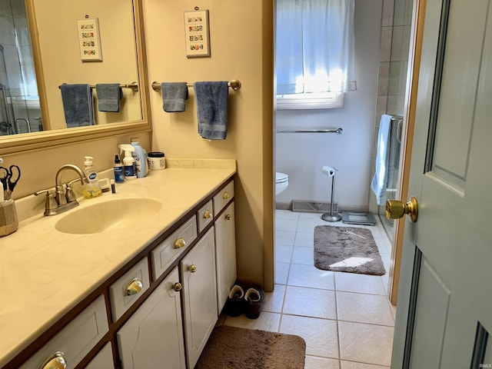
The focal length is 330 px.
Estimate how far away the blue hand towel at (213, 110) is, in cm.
188.8
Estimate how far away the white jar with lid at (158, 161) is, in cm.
197.9
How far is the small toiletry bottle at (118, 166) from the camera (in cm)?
169.3
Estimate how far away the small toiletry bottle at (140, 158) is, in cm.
179.4
